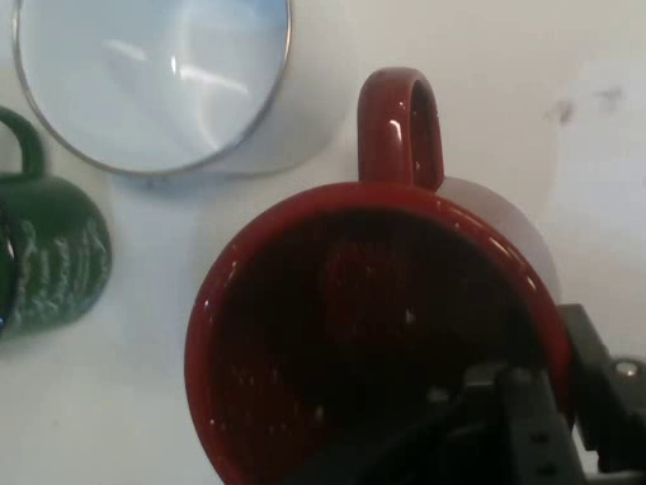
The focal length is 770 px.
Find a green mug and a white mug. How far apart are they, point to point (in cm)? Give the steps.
Green mug: at (55, 238), depth ≈ 34.0 cm
White mug: at (175, 50), depth ≈ 35.4 cm
Offset across the image ≈ 9.9 cm
Depth offset = 35.4 - 34.0 = 1.4 cm
Straight-line distance = sqrt(offset across the image^2 + depth offset^2) = sqrt(9.9^2 + 1.4^2) = 10.0 cm
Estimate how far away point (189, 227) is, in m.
0.373
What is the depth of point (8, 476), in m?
0.397
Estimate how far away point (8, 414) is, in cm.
39.6
